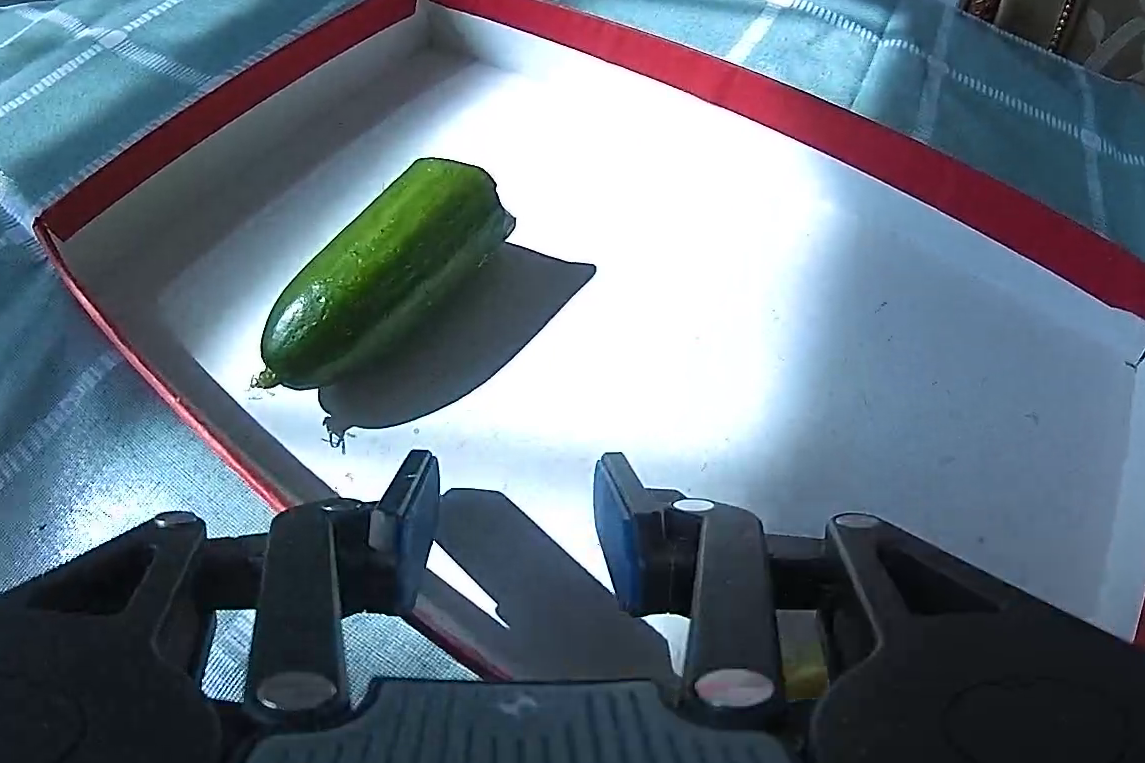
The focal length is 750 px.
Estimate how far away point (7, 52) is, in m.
0.330
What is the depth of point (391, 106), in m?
0.272
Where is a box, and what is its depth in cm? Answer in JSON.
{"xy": [742, 287], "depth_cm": 21.1}
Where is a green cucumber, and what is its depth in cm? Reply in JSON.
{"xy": [436, 224], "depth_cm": 19.1}
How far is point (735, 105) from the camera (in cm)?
24.1
